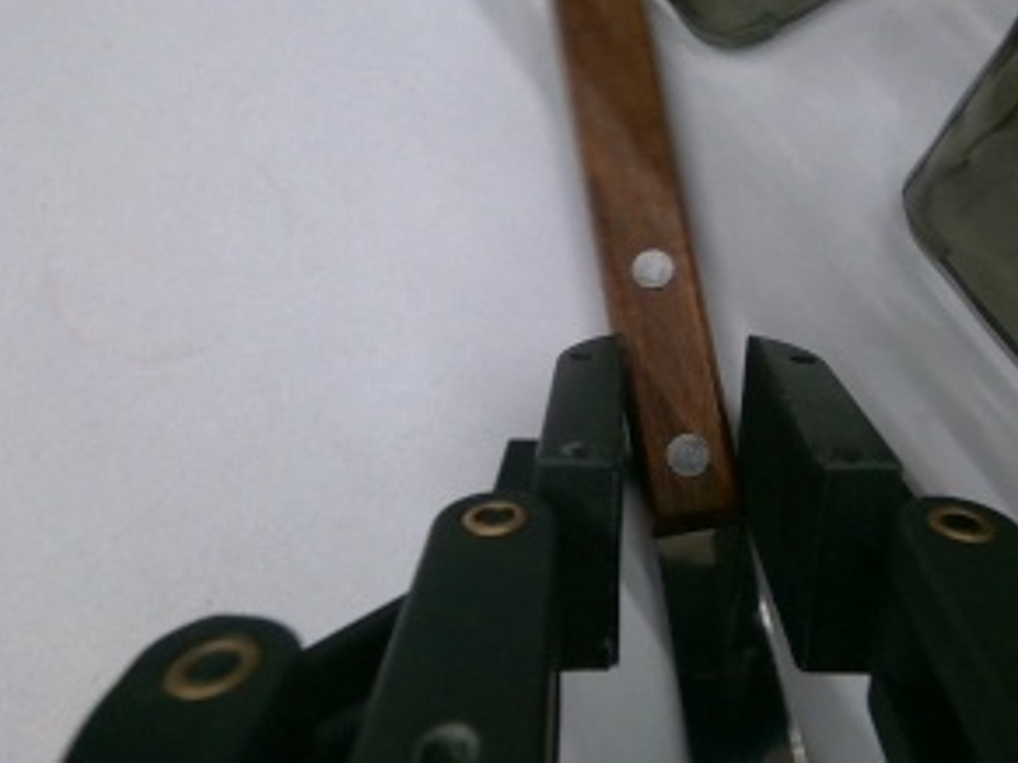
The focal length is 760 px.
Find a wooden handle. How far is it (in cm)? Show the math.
Location: (641, 229)
Edge pixels: (600, 249), (685, 232)
Size in the image = sqrt((685 - 600)**2 + (249 - 232)**2) = 87 px
True size ~ 1.1 cm
Distance from the camera = focal length * true size / size in the image = 760 * 1.1 / 87 = 9.6 cm
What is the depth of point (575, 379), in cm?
8.7
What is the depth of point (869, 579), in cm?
7.1
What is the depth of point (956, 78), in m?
0.13
